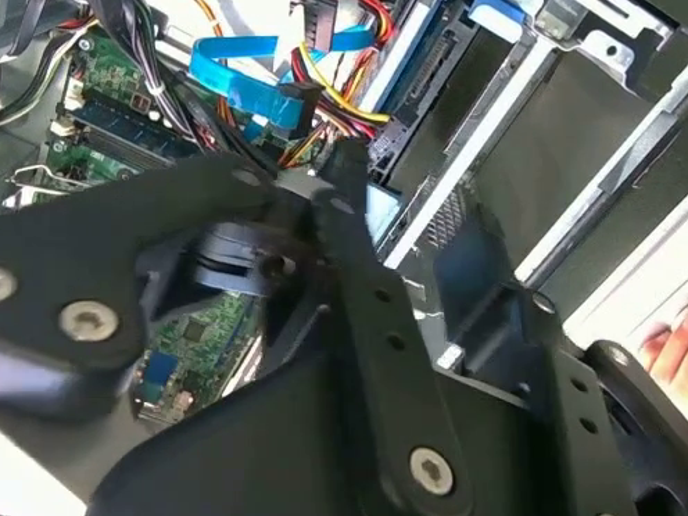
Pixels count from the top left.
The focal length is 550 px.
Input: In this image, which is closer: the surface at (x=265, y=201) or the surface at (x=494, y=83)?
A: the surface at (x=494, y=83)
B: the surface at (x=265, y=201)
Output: B: the surface at (x=265, y=201)
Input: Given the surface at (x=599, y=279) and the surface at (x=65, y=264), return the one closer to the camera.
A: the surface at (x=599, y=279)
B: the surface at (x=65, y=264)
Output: B: the surface at (x=65, y=264)
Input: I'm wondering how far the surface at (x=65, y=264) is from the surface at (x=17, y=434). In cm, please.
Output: 2.1 cm
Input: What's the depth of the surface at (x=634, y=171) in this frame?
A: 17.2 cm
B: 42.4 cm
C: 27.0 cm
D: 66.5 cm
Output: A: 17.2 cm
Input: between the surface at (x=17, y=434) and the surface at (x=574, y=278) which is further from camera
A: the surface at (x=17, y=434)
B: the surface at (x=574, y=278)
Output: B: the surface at (x=574, y=278)
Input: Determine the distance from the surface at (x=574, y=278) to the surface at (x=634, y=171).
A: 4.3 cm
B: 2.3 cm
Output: A: 4.3 cm
